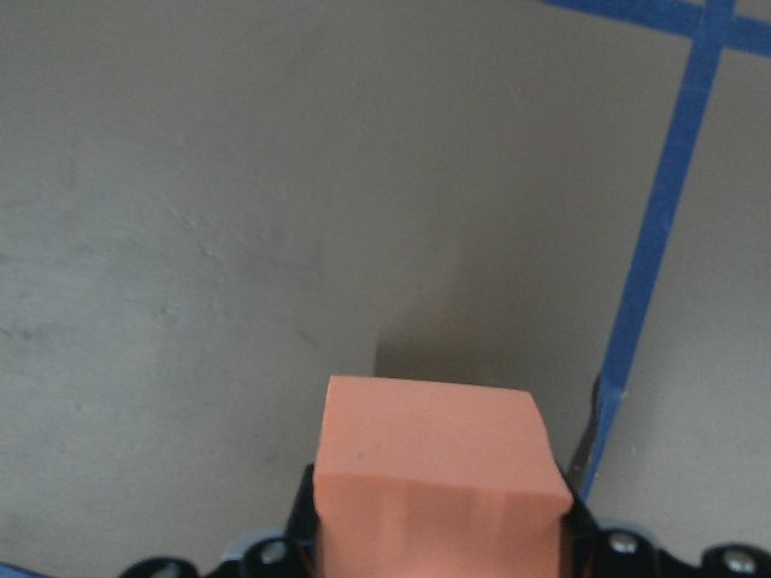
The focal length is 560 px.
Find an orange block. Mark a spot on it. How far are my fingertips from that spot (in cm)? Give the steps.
Where the fingertips would meet: at (429, 492), depth: about 16.0 cm
Orange block: at (437, 481), depth: about 12.5 cm
Ahead = object depth - fingertip depth = 12.5 - 16.0 = -3.5 cm
Right of the fingertips: about -0.1 cm
Down from the fingertips: about -1.5 cm
Total distance = sqrt(ahead^2 + right^2 + down^2) = sqrt((-3.5)^2 + (-0.1)^2 + (-1.5)^2) = 3.8 cm
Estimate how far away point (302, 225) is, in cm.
18.5
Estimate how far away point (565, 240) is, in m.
0.186
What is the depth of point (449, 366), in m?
0.195
